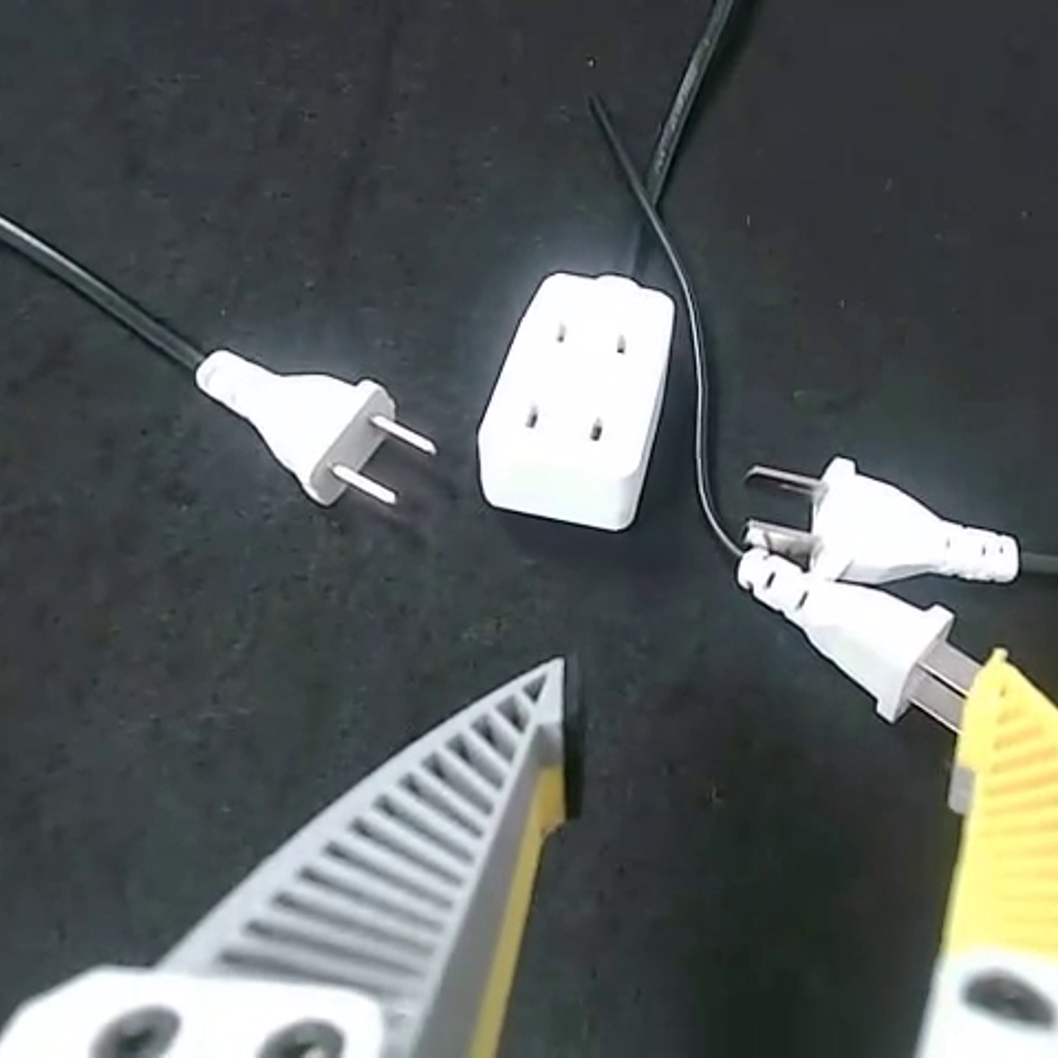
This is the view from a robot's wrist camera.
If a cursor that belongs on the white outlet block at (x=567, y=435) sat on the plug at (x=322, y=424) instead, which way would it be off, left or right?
Left.
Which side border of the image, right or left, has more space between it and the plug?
Right.
